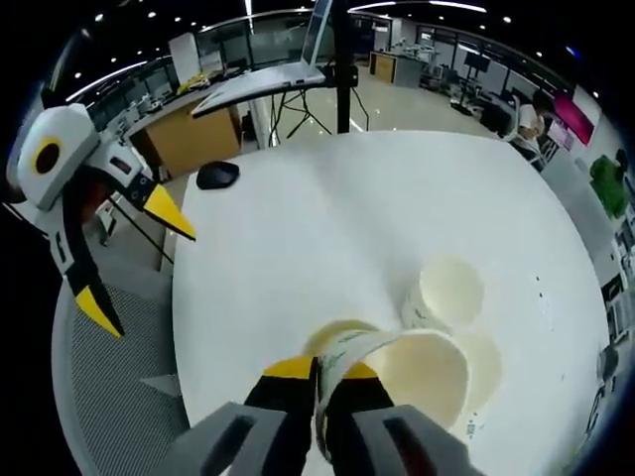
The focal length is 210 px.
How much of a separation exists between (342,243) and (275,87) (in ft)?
1.012

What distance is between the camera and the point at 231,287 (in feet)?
0.837

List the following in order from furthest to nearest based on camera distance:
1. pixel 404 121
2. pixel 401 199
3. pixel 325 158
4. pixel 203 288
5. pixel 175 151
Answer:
pixel 404 121 → pixel 175 151 → pixel 325 158 → pixel 401 199 → pixel 203 288

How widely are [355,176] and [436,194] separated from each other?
0.154 metres

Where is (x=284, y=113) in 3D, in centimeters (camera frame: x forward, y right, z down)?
(206.7, -41.8, -171.7)

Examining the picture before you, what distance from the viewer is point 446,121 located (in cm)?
209.2

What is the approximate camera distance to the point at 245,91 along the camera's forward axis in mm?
286

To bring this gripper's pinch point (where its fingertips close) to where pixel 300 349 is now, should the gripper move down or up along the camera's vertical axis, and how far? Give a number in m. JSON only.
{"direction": "down", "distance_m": 0.050}

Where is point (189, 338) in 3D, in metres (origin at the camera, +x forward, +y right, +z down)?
(0.219, -0.170, 0.109)

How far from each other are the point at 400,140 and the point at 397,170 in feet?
0.458

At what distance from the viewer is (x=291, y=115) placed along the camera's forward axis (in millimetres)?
2024

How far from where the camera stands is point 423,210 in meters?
0.309

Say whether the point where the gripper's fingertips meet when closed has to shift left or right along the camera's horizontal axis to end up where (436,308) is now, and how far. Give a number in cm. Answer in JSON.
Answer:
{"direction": "right", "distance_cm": 8.7}

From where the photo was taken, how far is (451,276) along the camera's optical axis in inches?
6.51

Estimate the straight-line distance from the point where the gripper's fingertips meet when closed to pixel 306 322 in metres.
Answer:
0.108

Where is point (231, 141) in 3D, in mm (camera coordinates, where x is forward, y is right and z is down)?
(1459, -737, -967)

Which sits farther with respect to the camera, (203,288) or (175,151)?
(175,151)

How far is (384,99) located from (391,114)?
2.153ft

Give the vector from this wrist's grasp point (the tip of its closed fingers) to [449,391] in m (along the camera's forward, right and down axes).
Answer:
(-0.046, 0.063, 0.022)

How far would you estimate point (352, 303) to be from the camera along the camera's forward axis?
23.9 cm

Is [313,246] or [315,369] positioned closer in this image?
[315,369]

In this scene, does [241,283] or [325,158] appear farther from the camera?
[325,158]

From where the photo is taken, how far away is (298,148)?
1.344 ft

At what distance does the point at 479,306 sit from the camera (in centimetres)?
14.6

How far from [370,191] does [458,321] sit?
25.1cm

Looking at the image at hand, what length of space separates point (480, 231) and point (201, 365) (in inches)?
18.72

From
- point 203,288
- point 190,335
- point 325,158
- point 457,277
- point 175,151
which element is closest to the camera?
point 457,277
